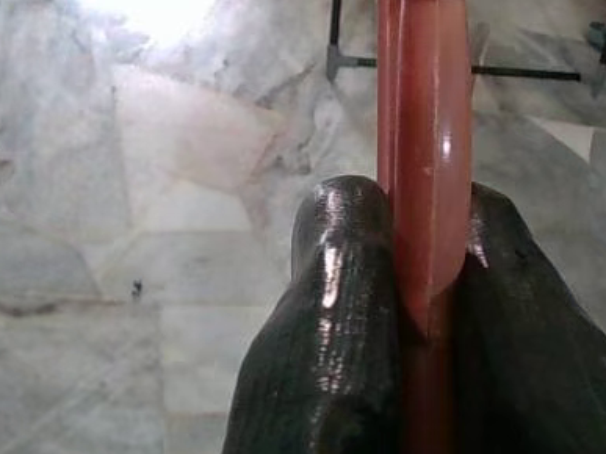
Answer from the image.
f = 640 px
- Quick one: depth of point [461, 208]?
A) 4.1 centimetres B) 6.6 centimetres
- B
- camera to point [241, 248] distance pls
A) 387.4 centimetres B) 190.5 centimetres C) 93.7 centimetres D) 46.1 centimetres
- C
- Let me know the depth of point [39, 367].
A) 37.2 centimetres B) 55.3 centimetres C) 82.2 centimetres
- C
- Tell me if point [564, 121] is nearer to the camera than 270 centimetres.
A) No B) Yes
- B
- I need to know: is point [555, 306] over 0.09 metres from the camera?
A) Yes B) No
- B
